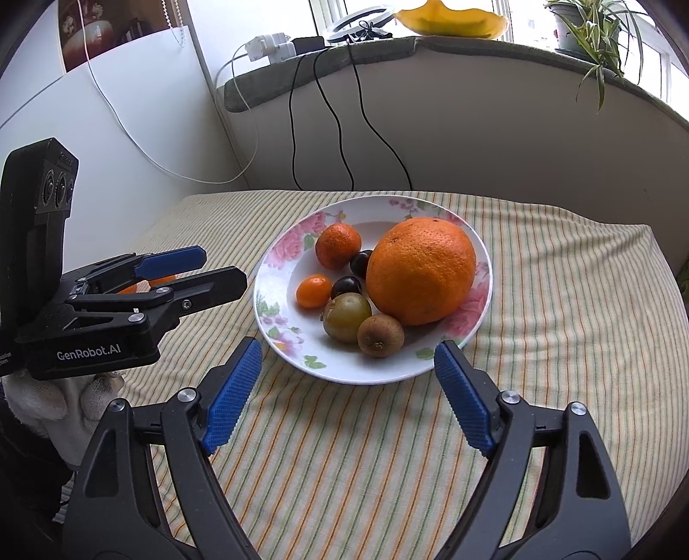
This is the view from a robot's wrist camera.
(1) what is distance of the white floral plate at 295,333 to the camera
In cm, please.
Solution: 17.4 cm
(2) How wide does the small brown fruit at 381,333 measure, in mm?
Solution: 26 mm
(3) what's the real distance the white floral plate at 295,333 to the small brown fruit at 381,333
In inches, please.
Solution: 2.5 in
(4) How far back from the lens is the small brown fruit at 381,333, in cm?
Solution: 14.1 cm
